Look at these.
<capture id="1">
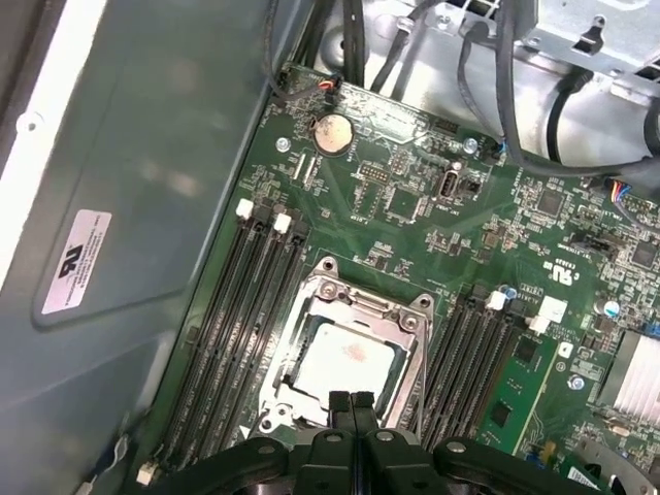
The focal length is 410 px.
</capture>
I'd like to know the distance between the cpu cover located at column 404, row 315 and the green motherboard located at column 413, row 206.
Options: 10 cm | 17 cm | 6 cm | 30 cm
6 cm
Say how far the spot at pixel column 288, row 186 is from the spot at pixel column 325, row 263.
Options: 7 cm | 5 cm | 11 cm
5 cm
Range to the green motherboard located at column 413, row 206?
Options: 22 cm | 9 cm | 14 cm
22 cm
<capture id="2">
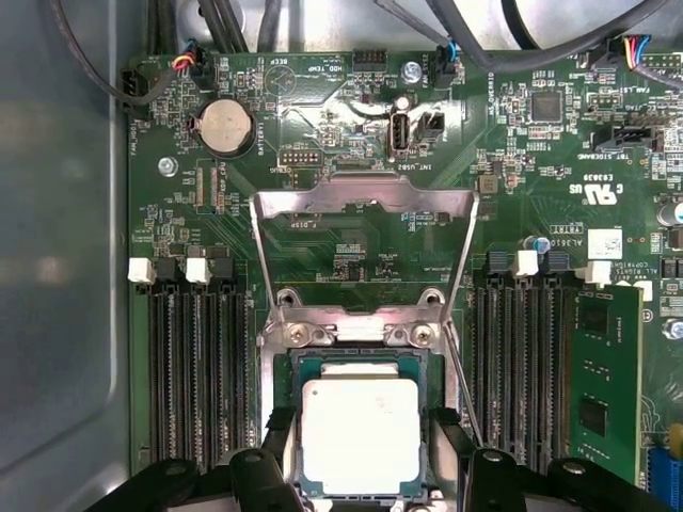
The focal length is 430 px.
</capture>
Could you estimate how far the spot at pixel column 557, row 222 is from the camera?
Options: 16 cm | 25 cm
16 cm
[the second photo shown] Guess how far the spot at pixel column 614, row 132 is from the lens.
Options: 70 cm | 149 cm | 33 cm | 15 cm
15 cm
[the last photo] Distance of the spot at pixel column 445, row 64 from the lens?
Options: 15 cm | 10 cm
15 cm
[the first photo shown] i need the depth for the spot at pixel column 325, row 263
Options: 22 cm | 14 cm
22 cm
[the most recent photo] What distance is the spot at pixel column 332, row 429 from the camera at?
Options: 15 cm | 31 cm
15 cm
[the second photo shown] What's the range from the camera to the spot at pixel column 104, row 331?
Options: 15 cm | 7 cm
15 cm
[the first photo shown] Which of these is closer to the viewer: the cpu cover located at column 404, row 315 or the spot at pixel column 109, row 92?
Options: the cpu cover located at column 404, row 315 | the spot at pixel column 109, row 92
the spot at pixel column 109, row 92
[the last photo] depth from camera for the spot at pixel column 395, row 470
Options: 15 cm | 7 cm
15 cm
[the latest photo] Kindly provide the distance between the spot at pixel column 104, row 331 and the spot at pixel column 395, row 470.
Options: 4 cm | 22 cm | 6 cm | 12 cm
12 cm
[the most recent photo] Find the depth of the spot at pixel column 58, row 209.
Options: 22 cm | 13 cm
13 cm
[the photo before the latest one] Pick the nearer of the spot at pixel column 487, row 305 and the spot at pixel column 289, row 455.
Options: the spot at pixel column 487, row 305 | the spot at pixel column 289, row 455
the spot at pixel column 289, row 455
